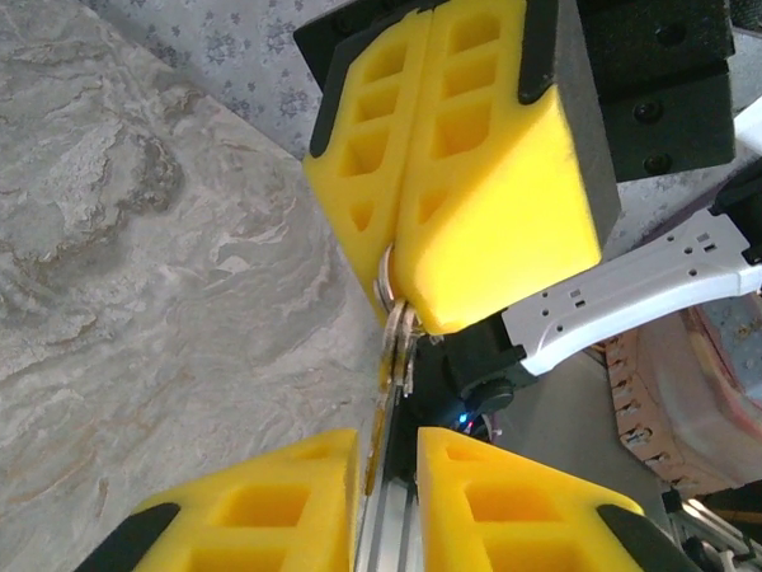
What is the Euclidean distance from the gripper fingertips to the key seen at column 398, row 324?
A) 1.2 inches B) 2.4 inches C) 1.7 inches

A)

